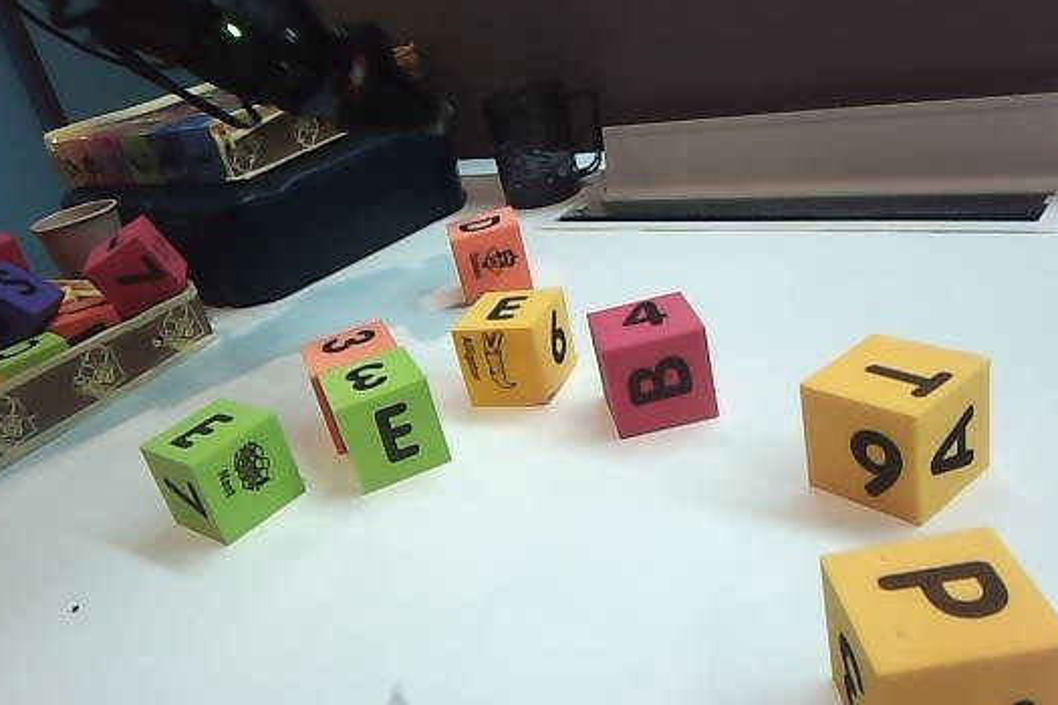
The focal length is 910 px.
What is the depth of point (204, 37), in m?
0.509
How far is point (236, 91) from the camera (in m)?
0.542
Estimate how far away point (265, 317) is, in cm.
75.8
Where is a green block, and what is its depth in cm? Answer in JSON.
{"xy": [222, 468], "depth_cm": 44.8}
